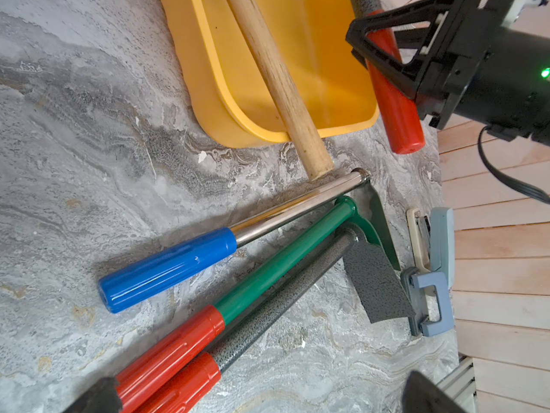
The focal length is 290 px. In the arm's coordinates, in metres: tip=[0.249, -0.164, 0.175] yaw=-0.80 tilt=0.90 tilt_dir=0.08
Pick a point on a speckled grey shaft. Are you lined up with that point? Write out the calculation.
Speckled grey shaft: pixel (225, 351)
Spot straight below the gripper: (124, 325)
Gap right in the image: about 0.076 m
Gap up in the image: about -0.024 m
Image right, in the arm's axes = (cos(yaw), sin(yaw)) = (cos(-0.80), sin(-0.80)) = (0.697, -0.717)
Image up, in the arm's axes = (-sin(yaw), cos(yaw)) = (0.717, 0.697)
Move = gap right * image right + gap up * image up = 0.076 * (0.697, -0.717) + (-0.024) * (0.717, 0.697) = (0.036, -0.071) m
Target = tip + move = (0.249, -0.164) + (0.036, -0.071) = (0.285, -0.235) m
Distance to move = sqrt(0.036^2 + (-0.071)^2) = 0.080 m
Lined up (within 0.02 m)? 0.080 >= 0.02, so no
